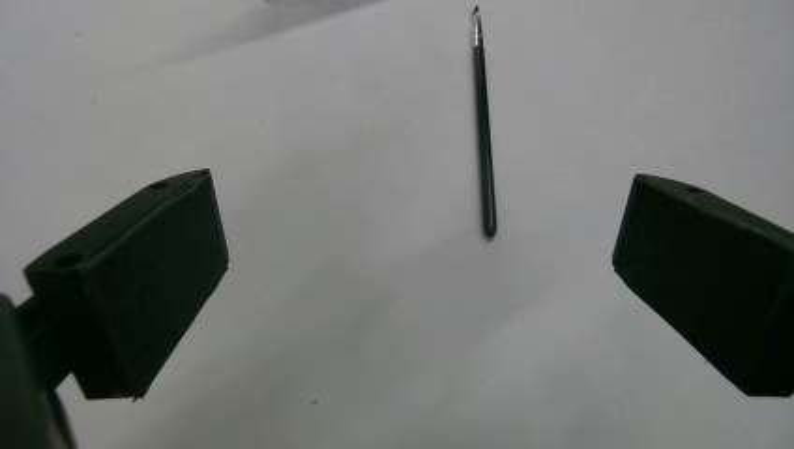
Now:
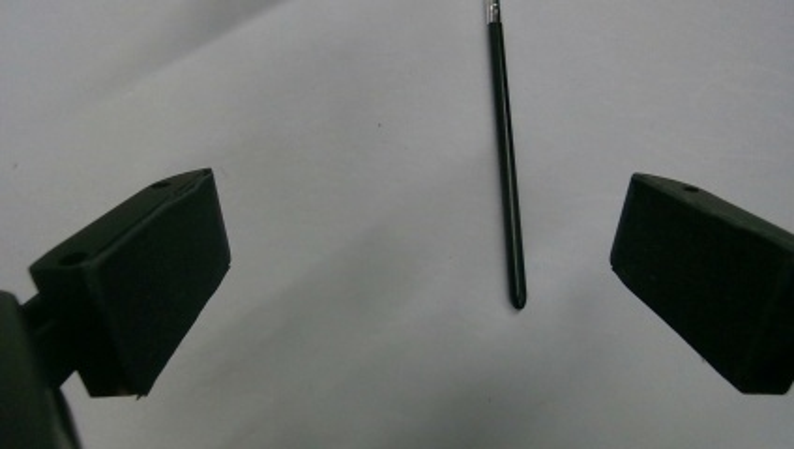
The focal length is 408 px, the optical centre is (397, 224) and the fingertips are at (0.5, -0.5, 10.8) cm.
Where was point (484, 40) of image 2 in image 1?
[469, 59]
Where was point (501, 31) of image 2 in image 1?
[482, 53]
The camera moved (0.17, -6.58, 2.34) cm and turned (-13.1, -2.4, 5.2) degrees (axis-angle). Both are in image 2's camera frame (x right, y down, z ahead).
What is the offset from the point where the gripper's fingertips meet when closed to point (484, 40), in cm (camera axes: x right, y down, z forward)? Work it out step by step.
In image 1: (469, 59)
Lens distortion: small
With the camera's turn undone = (469, 59) rotated by (13.1, 2.4, -5.2) degrees = (476, -73)
Shift in y = -73 - 40 = -113 px
Pixels from centre = -73 - 224 = -297 px
Depth = (focal length * move down - pixels from centre * move ahead) / shift = (408 * (-6.58) - (-297) * 2.34) / (-113) = (-2684.64 - (-694.98)) / (-113) = -1989.66 / (-113) = 17.6 cm
Right of the camera = (x - centre x) * depth / focal length = (484 - 397) * 17.6 / 408 = 3.8 cm
Down from the camera = (y - centre y) * depth / focal length = (40 - 224) * 17.6 / 408 = -7.9 cm
From the fingertips = (right, down, depth) - fingertips = (3.8, -7.9, 17.6) - (0.5, -0.5, 10.8) = (3.3, -7.4, 6.8) cm
Between the fingers? no
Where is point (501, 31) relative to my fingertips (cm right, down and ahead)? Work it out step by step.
In image 1: (482, 53)
Lens distortion: small
With the camera's turn undone = (482, 53) rotated by (13.1, 2.4, -5.2) degrees = (490, -83)
Shift in y = -83 - 31 = -114 px
Pixels from centre = -83 - 224 = -307 px
Depth = (focal length * move down - pixels from centre * move ahead) / shift = (408 * (-6.58) - (-307) * 2.34) / (-114) = (-2684.64 - (-718.38)) / (-114) = -1966.26 / (-114) = 17.2 cm
Right of the camera = (x - centre x) * depth / focal length = (501 - 397) * 17.2 / 408 = 4.4 cm
Down from the camera = (y - centre y) * depth / focal length = (31 - 224) * 17.2 / 408 = -8.1 cm
From the fingertips = (right, down, depth) - fingertips = (4.4, -8.1, 17.2) - (0.5, -0.5, 10.8) = (3.9, -7.6, 6.4) cm
Between the fingers? no
